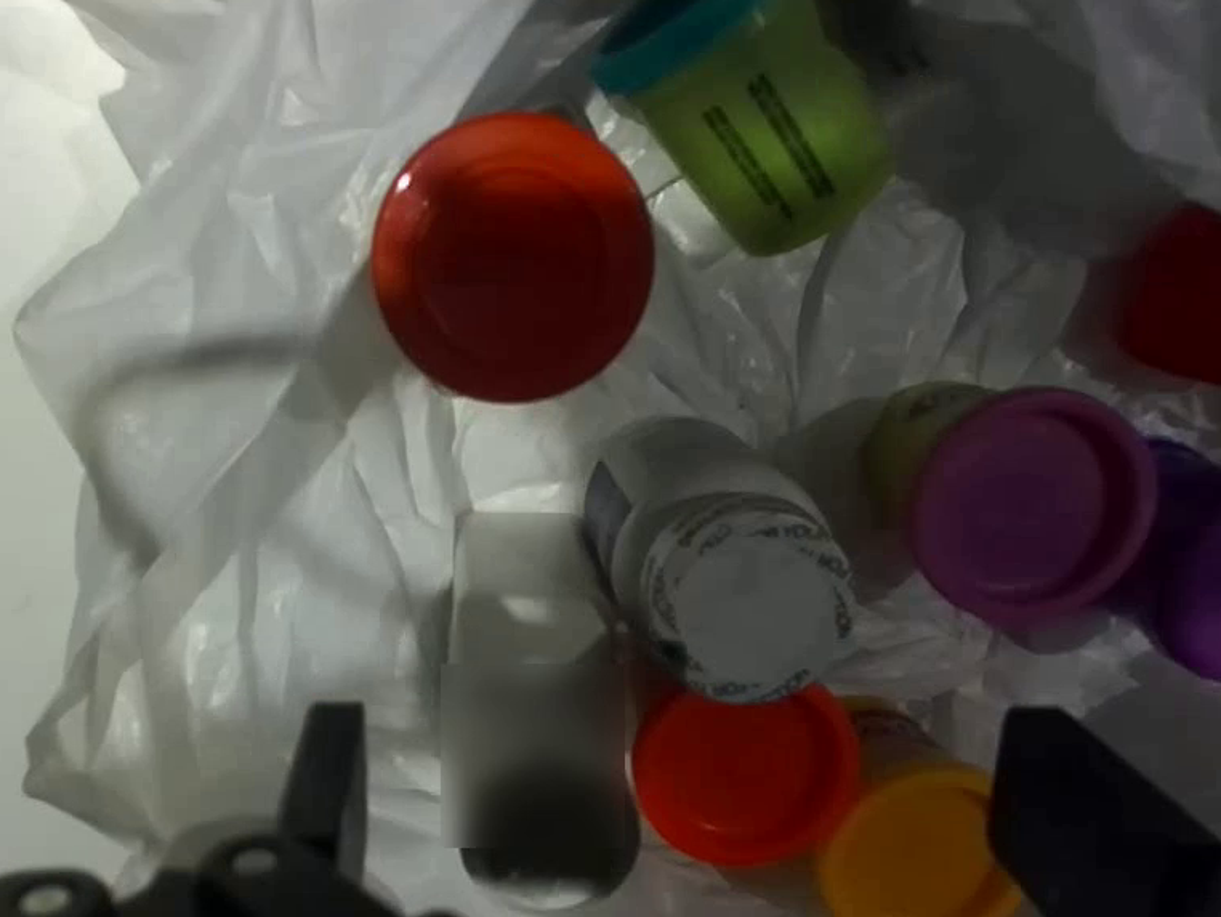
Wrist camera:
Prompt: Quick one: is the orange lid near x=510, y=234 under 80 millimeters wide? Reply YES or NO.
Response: YES

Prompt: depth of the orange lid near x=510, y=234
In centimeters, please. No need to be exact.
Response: 18

